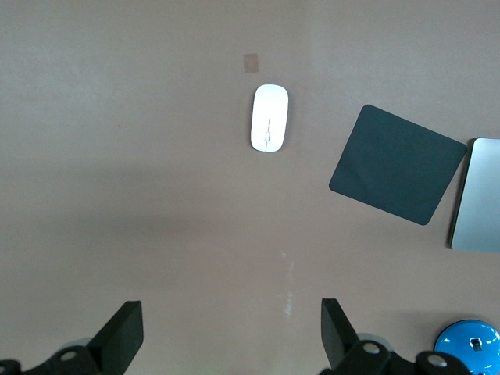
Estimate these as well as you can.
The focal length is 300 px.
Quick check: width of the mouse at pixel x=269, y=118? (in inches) Maybe 2.3 in.
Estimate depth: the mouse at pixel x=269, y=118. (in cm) Close to 50.7 cm.
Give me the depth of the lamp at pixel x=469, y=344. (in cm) 59.7 cm from the camera.
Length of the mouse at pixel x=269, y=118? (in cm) Estimated 11.3 cm.
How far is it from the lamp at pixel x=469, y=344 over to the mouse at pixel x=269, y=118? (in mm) Approximately 594 mm.
